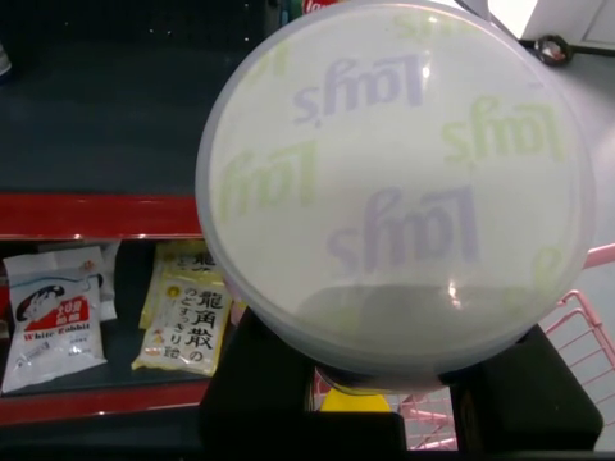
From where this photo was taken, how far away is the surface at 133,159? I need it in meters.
0.401
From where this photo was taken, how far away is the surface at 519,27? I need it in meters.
3.187
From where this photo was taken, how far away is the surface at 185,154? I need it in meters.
0.413
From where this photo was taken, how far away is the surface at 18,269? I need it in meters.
0.721
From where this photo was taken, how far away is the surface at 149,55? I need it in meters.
0.549
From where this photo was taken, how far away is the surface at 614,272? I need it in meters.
1.640
